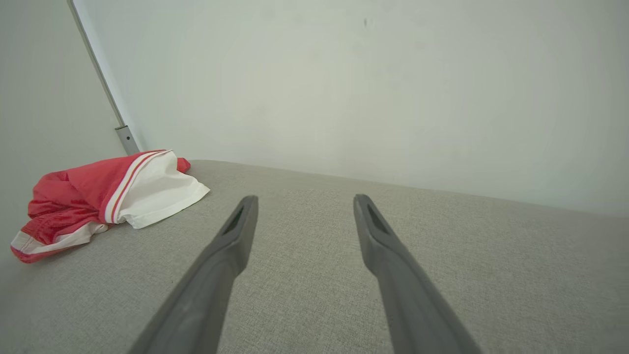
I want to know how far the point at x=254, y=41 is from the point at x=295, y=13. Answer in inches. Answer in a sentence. I get 4.5 in.
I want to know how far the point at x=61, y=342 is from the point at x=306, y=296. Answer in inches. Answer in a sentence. I get 8.7 in.
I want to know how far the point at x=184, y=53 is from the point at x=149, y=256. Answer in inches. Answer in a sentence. I get 22.0 in.
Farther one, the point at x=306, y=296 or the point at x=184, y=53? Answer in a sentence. The point at x=184, y=53 is the farther one.
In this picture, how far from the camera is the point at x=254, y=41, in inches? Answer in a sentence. The depth is 20.4 in.
